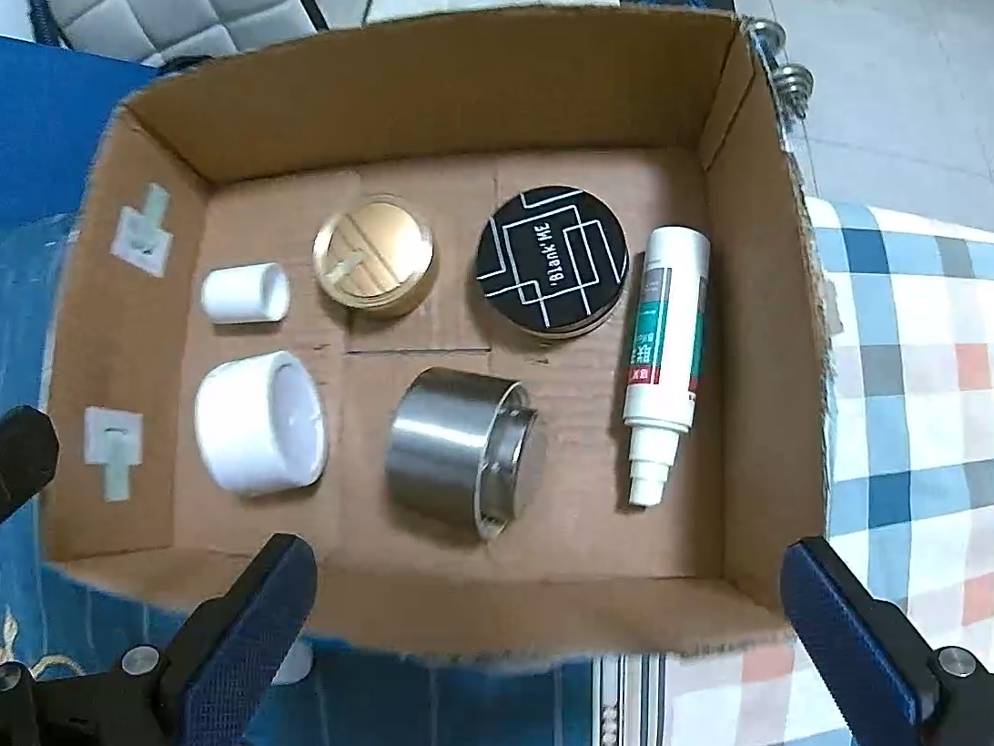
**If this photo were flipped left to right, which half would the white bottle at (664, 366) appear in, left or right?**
left

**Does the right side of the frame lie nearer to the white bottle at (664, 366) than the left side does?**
yes

